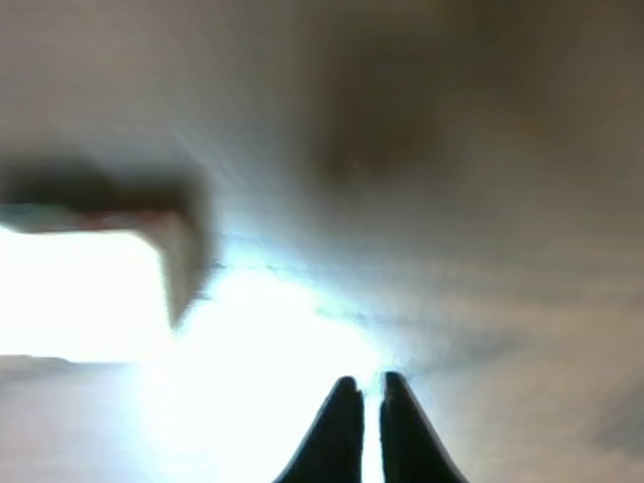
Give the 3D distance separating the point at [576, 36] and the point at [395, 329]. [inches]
About 3.7 inches
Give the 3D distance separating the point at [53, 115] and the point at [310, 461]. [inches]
About 4.5 inches
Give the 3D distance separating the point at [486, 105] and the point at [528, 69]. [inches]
About 0.6 inches
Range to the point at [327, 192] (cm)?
About 13.4 centimeters
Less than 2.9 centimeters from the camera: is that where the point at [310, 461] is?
No
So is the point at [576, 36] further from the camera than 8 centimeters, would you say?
Yes
